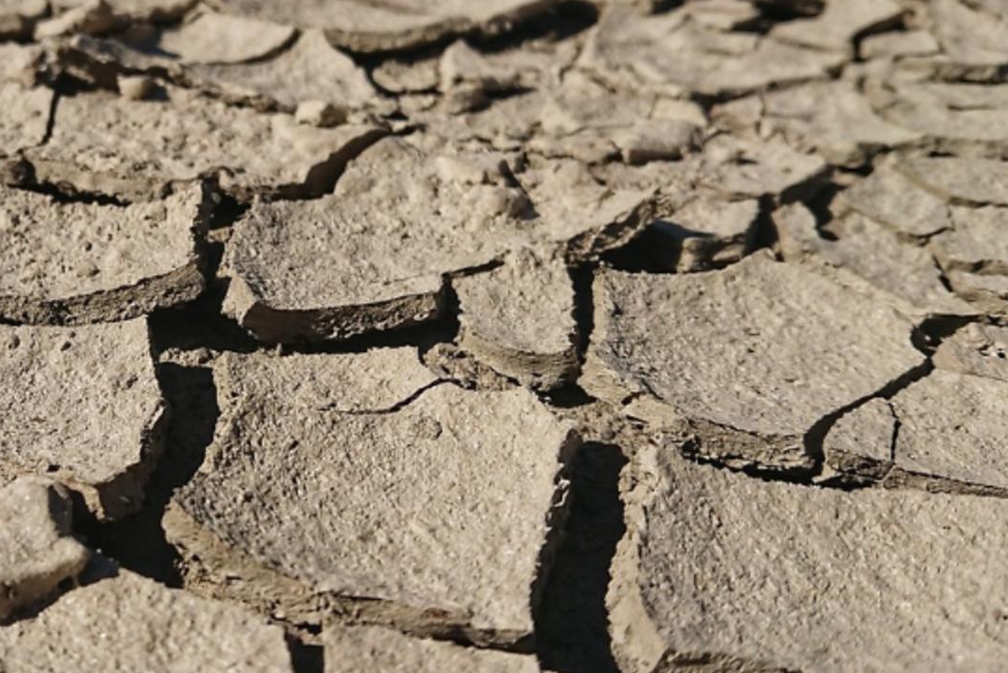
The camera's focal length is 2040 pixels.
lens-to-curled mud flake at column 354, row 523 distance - 393 mm
